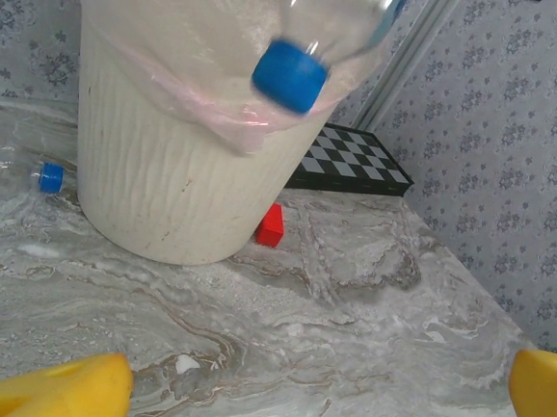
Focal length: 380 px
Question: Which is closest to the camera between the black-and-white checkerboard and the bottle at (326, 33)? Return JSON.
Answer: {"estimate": "bottle"}

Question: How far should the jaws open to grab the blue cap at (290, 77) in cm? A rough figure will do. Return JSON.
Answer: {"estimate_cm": 3}

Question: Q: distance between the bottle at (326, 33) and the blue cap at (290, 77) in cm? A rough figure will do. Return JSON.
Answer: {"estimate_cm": 12}

